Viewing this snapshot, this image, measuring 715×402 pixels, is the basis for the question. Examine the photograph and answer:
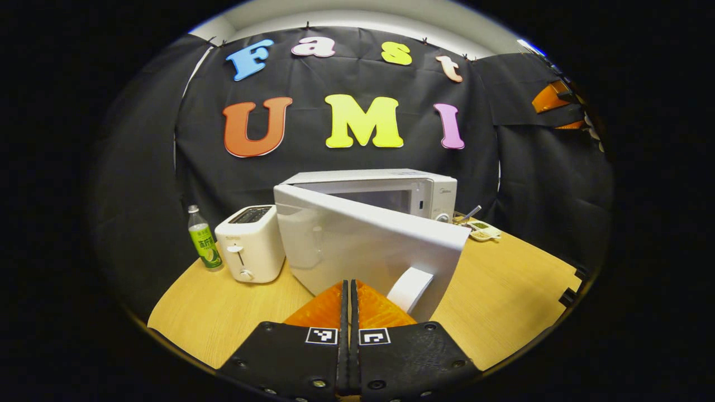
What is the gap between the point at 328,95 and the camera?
24.00 inches

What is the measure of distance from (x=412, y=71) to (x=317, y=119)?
0.603 metres

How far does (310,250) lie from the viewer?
23.2 centimetres

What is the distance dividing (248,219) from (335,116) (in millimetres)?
547

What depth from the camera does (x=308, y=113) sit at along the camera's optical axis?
1.989 ft

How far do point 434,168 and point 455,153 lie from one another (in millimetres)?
167

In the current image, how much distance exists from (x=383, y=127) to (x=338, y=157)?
0.248 m

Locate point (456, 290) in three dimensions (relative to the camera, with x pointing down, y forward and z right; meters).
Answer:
(0.207, 0.287, 0.206)

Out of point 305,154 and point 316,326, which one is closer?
point 316,326

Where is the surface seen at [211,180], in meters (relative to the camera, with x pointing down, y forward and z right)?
(-0.104, 0.534, -0.576)

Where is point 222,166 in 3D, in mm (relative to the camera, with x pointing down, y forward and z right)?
(-161, 541, -525)

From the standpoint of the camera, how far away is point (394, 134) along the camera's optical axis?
2.303 ft

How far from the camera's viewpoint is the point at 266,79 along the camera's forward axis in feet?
1.694

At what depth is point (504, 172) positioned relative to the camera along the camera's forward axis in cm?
74.3

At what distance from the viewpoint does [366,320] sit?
8.1 centimetres

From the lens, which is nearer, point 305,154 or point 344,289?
point 344,289

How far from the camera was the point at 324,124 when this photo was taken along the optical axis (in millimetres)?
632

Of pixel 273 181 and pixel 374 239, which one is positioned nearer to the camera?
pixel 374 239

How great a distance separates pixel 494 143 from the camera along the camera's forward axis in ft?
2.494

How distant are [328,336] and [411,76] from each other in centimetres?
104.8

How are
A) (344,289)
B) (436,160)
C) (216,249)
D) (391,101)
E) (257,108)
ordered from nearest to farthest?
(344,289) < (216,249) < (257,108) < (391,101) < (436,160)

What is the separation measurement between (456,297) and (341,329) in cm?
31.4

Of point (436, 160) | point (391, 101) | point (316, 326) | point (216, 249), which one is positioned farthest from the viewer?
point (436, 160)
